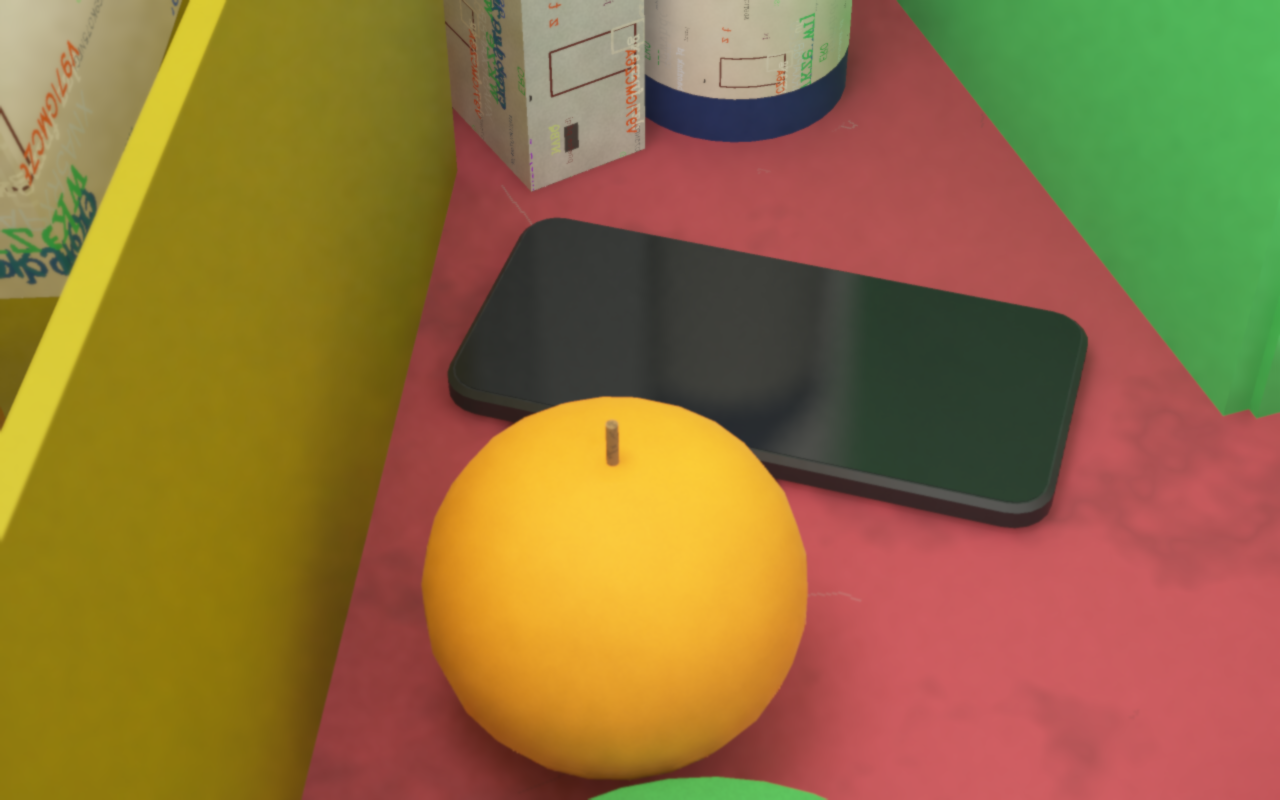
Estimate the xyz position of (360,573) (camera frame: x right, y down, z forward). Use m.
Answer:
(-0.064, 0.040, 0.480)

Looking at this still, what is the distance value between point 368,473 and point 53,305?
0.372ft

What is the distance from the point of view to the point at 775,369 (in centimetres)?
51.6

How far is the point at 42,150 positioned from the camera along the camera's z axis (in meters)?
0.357

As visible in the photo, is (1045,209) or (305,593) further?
(1045,209)

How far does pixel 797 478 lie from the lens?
0.497 metres

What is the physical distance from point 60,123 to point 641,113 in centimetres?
24.4

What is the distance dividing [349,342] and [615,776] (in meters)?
0.112

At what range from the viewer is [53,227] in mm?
361

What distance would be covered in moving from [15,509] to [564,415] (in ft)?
0.554

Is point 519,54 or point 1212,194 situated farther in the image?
point 519,54

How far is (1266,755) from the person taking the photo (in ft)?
1.450

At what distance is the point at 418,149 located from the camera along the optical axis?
1.725 ft

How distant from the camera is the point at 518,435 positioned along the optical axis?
1.371 ft

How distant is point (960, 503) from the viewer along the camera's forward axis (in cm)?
48.6

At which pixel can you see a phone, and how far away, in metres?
(787, 365), 0.517 metres

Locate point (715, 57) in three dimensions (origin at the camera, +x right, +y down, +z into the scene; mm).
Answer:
(21, -94, 577)

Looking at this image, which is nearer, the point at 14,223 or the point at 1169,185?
the point at 14,223
